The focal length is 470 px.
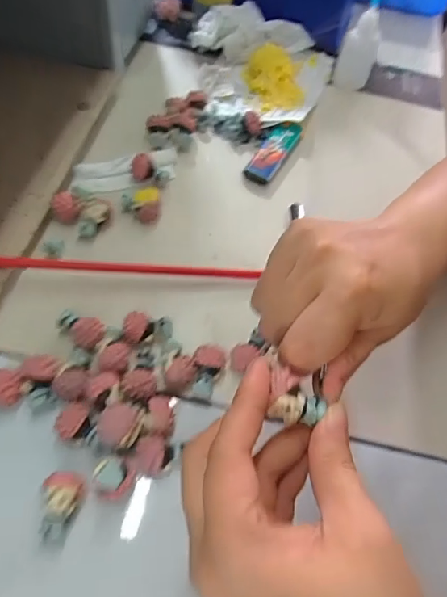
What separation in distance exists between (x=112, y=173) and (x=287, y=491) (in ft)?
0.879

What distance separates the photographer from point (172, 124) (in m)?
0.384

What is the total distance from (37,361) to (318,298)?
0.537ft

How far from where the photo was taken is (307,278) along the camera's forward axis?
0.205 m

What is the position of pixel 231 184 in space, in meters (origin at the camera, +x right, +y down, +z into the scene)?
(0.006, -0.091, 0.376)

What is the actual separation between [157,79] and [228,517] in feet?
1.297

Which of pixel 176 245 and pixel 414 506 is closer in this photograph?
pixel 414 506

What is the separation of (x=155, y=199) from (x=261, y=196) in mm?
84

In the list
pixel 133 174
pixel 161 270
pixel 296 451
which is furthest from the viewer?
pixel 133 174

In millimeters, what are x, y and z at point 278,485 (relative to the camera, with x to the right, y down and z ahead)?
(22, 74, 191)

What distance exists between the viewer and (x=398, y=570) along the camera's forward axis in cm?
14.6

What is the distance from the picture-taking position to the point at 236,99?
42.7 cm

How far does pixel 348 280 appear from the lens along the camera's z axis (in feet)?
0.636

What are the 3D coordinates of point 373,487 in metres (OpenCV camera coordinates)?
(0.085, 0.106, 0.268)

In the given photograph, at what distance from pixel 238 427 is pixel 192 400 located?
116 millimetres

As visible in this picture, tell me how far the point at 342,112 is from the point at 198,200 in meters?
0.175

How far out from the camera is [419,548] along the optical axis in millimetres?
252

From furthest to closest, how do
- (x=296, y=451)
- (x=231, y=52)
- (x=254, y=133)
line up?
(x=231, y=52) → (x=254, y=133) → (x=296, y=451)

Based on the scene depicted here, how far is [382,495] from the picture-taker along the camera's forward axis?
266 millimetres

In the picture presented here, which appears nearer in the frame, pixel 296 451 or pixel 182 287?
pixel 296 451

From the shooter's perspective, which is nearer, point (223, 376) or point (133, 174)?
point (223, 376)

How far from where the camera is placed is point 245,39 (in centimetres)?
44.7

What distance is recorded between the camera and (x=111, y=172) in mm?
365
